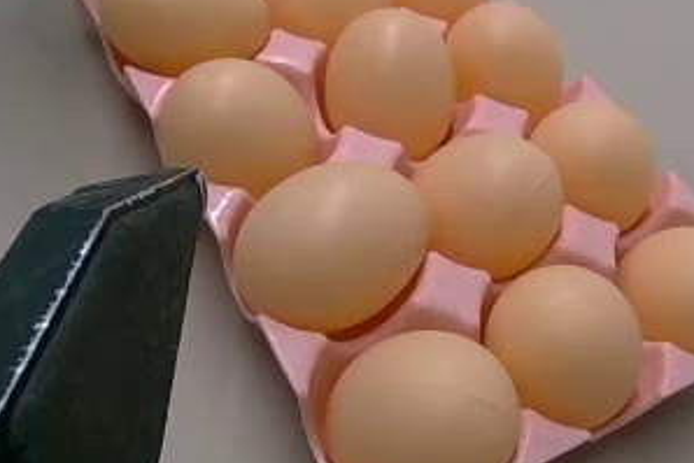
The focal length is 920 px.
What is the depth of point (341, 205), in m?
0.22
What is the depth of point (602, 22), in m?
0.39
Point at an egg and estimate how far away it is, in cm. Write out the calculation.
Position in the image: (425, 410)
Opposite edges: (324, 422), (518, 422)
Apparent span = 518 - 324 = 194 px
Actual span: about 4.2 cm
Distance from the camera = focal length * actual span / apparent span = 920 * 4.2 / 194 = 19.9 cm
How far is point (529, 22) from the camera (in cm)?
29.5
